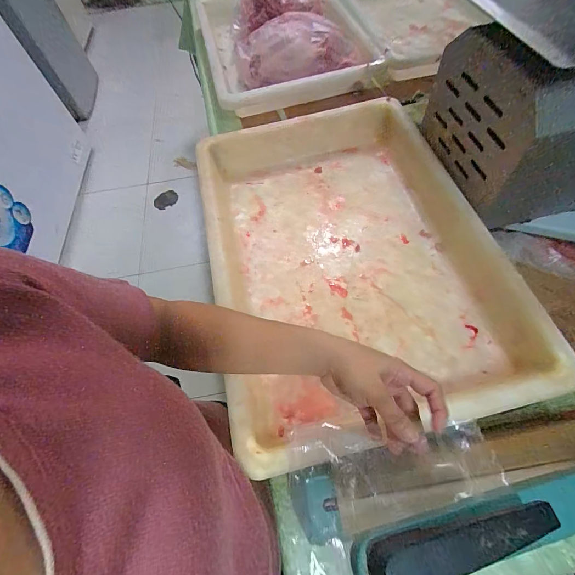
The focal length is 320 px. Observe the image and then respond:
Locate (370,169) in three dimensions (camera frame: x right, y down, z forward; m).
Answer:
(0.170, -0.243, 0.640)

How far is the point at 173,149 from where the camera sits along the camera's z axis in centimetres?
184.5

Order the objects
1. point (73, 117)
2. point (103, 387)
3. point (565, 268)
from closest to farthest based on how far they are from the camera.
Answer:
point (103, 387) < point (565, 268) < point (73, 117)

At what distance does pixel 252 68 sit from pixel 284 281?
0.573 meters

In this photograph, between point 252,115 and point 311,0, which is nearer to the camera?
point 252,115

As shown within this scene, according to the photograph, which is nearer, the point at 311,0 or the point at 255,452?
the point at 255,452

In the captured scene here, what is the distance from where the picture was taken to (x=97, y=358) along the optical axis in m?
0.186

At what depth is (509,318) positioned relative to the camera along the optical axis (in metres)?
0.442

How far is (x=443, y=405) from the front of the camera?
0.296 m

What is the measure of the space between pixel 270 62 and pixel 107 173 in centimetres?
137.0

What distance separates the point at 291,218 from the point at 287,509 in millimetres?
452

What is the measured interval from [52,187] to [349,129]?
5.784ft

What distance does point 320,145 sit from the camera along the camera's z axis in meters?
0.650

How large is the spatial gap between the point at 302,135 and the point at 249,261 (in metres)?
0.296

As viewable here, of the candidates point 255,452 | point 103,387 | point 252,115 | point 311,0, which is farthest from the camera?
point 311,0

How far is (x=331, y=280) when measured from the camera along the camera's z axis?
529 millimetres

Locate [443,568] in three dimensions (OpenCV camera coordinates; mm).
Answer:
(86, 154, 179)

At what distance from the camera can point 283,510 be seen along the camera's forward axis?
0.414 metres

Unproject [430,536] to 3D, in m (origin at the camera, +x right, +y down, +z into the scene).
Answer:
(0.085, 0.146, 0.190)

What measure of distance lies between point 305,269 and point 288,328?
225mm

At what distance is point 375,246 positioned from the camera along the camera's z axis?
0.553 m

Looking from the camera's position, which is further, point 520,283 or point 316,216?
point 316,216

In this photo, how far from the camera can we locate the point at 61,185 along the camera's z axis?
5.597 ft
